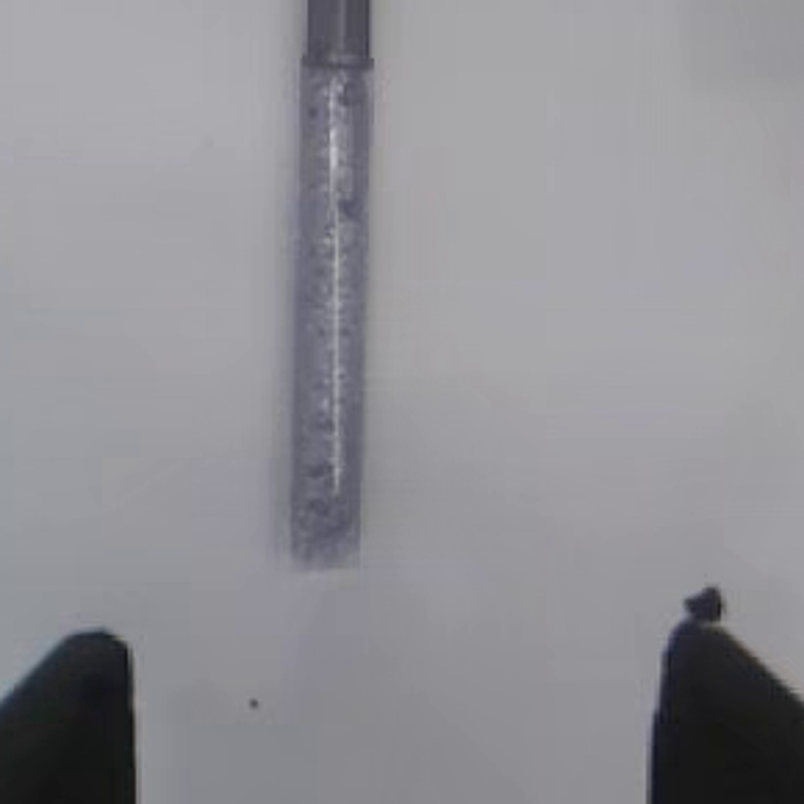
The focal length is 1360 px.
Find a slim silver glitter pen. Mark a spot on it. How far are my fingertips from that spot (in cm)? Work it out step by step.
Where the fingertips would meet: at (401, 770), depth ≈ 12.0 cm
Slim silver glitter pen: at (331, 223), depth ≈ 25.9 cm
Forward = object depth − fingertip depth = 25.9 − 12.0 = 13.9 cm
Right of the fingertips ≈ -1.0 cm
Down from the fingertips ≈ -6.3 cm
Total distance = √(forward² + right² + down²) = √(13.9² + (-1.0)² + (-6.3)²) = 15.3 cm
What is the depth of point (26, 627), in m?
0.270
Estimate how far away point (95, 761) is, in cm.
10.3
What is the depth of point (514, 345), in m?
0.276
